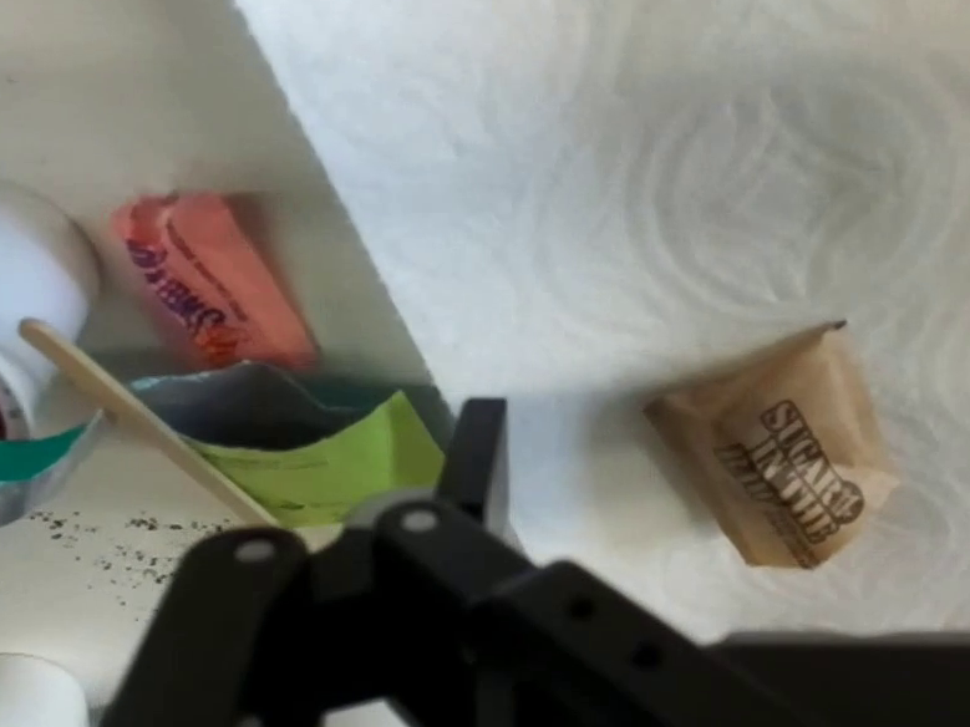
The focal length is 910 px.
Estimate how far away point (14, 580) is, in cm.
26.2
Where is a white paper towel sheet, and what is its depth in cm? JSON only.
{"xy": [721, 107], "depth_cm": 16.4}
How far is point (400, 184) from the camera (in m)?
0.162
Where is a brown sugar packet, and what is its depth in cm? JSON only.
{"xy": [783, 459], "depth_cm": 19.9}
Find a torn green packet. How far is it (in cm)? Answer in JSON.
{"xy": [323, 459], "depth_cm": 19.0}
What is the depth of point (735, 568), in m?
0.241
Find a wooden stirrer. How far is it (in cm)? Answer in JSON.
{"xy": [150, 423], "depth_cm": 17.6}
